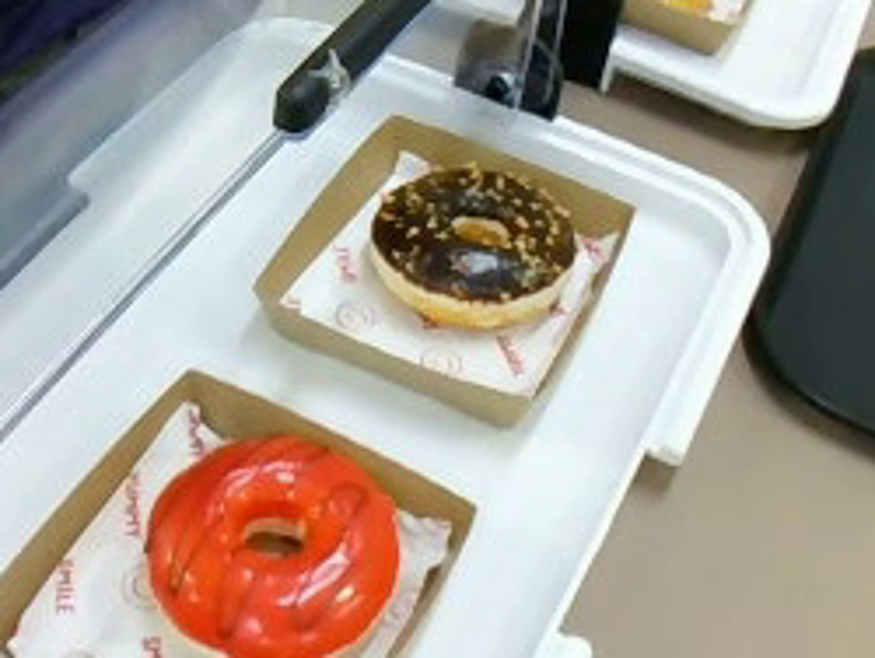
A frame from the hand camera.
Horizontal direction for moving the red donut @ (274, 551) to the chocolate donut @ (477, 246)? (left/right)
(a) right
(b) left
(a) right
Is the chocolate donut @ (477, 246) less than 57 mm wide from edge to edge?
(a) No
(b) Yes
(a) No
Tell me whether the red donut @ (274, 551) needs to go down or up in the image to reach the cardboard box @ (600, 211).
(a) down
(b) up
(b) up
Could you check if the cardboard box @ (600, 211) is to the left or right of the red donut @ (274, 551) in this image?
(a) left
(b) right
(b) right
Regarding the picture, is the chocolate donut @ (477, 246) down or up from the red donut @ (274, 551)?
(a) up
(b) down
(a) up
